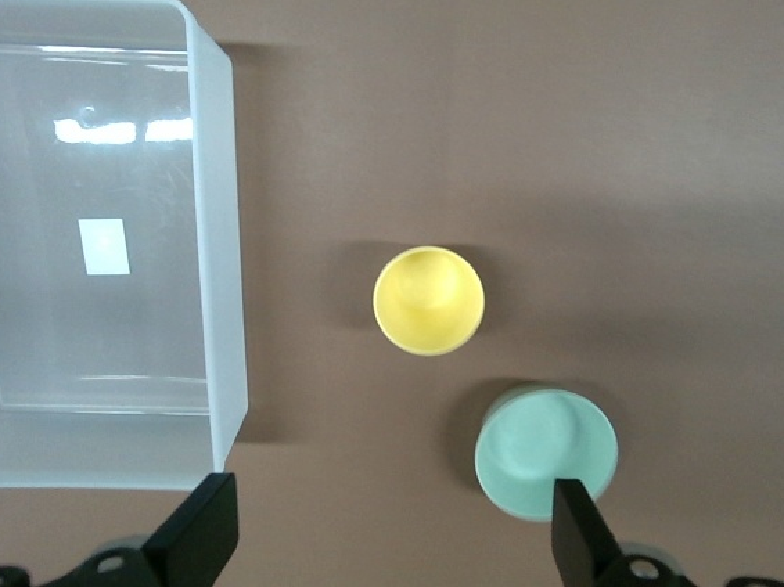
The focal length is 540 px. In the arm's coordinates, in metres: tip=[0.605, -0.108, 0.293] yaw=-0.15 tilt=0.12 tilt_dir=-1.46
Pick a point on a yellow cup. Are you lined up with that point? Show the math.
Yellow cup: at (430, 291)
Where the gripper would land: (405, 312)
Gap right in the image: about 0.020 m
Gap up in the image: about 0.014 m
Image right, in the arm's axes = (cos(yaw), sin(yaw)) = (cos(-0.15), sin(-0.15)) = (0.989, -0.149)
Image up, in the arm's axes = (-sin(yaw), cos(yaw)) = (0.149, 0.989)
Move = gap right * image right + gap up * image up = 0.020 * (0.989, -0.149) + 0.014 * (0.149, 0.989) = (0.022, 0.011) m
New position = tip + move = (0.605, -0.108) + (0.022, 0.011) = (0.627, -0.097) m
Length of the move = sqrt(0.022^2 + 0.011^2) = 0.025 m
Lined up (within 0.02 m)? 0.025 >= 0.02, so no
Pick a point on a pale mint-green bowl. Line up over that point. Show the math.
Pale mint-green bowl: at (543, 434)
Where the gripper would land: (405, 312)
Gap right in the image: about 0.121 m
Gap up in the image: about -0.121 m
Image right, in the arm's axes = (cos(yaw), sin(yaw)) = (cos(-0.15), sin(-0.15)) = (0.989, -0.149)
Image up, in the arm's axes = (-sin(yaw), cos(yaw)) = (0.149, 0.989)
Move = gap right * image right + gap up * image up = 0.121 * (0.989, -0.149) + (-0.121) * (0.149, 0.989) = (0.102, -0.138) m
New position = tip + move = (0.605, -0.108) + (0.102, -0.138) = (0.707, -0.246) m
Length of the move = sqrt(0.102^2 + (-0.138)^2) = 0.172 m
Already lined up (within 0.02 m)? 0.172 >= 0.02, so no
